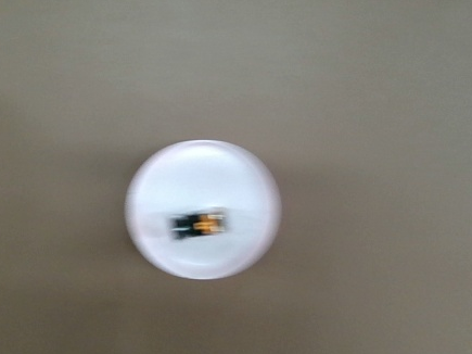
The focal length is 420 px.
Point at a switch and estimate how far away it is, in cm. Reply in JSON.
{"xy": [200, 224], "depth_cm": 52.7}
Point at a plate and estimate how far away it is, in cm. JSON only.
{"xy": [206, 171], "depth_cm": 54.1}
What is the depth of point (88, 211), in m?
0.560
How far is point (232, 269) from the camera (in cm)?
56.1
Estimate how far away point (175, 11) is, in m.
0.489
